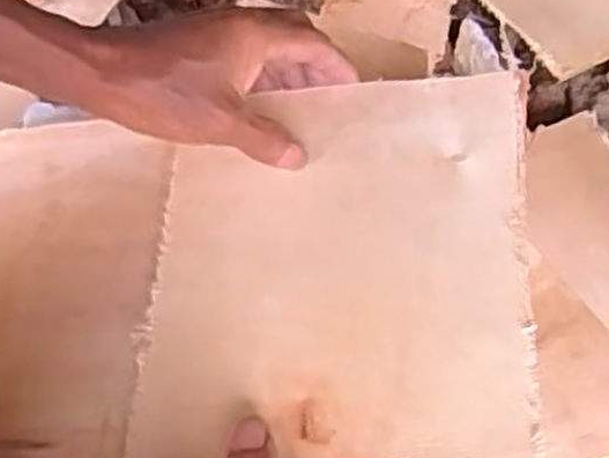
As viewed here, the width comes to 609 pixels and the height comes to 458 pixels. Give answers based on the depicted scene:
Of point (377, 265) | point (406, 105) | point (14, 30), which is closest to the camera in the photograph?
point (14, 30)

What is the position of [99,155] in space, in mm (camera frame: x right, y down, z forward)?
(-122, -44, 538)

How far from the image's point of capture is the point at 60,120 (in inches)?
22.22

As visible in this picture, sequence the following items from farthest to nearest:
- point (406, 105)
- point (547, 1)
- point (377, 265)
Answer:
point (547, 1), point (406, 105), point (377, 265)

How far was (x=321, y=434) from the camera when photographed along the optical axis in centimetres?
41.2

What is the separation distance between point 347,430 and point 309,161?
5.87 inches

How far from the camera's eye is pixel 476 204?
438 mm

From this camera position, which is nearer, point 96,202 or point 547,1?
point 96,202

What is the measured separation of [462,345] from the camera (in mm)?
412

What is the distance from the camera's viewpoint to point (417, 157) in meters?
0.46

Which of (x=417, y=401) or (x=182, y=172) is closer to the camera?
(x=417, y=401)

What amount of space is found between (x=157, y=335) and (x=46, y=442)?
0.07 meters

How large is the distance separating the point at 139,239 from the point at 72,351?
69 mm

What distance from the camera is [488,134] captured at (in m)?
0.46

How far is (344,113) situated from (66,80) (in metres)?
0.15

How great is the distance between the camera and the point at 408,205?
44.8 centimetres

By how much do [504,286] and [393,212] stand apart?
0.07 m

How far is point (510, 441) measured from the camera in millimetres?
384

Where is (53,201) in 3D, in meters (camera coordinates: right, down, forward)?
(-0.147, -0.016, 0.531)

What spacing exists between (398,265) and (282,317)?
0.06 meters

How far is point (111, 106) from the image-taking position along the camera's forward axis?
426 millimetres

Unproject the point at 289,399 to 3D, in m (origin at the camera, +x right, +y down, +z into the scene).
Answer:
(-0.007, 0.079, 0.424)

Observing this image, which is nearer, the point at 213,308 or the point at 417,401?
the point at 417,401
